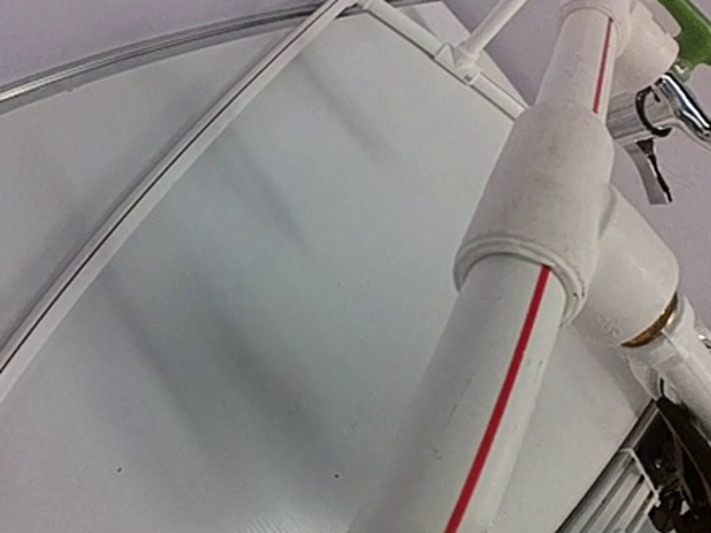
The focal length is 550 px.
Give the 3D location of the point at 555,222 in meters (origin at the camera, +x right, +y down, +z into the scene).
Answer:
(0.048, -0.011, 0.127)

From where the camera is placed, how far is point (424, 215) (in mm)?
647

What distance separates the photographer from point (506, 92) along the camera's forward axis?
2.609 ft

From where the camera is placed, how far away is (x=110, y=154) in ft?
1.680

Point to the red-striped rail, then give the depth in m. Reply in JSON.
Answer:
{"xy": [495, 425], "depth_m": 0.100}

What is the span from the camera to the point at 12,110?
483 millimetres

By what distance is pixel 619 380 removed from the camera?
0.686 m

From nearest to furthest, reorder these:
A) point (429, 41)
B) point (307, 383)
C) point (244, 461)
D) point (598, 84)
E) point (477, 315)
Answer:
point (477, 315) → point (598, 84) → point (244, 461) → point (307, 383) → point (429, 41)

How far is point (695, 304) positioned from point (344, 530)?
0.678 metres

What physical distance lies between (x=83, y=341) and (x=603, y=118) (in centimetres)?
42.6

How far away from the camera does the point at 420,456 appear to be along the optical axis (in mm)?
96

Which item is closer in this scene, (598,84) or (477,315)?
(477,315)

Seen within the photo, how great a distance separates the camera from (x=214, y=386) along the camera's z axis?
46.5 centimetres

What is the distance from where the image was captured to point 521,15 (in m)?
0.813

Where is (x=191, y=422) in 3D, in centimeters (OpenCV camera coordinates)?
(-13.9, 13.3, 44.4)

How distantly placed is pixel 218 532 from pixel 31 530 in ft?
0.517

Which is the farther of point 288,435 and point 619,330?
point 288,435

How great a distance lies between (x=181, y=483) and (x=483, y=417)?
15.35 inches
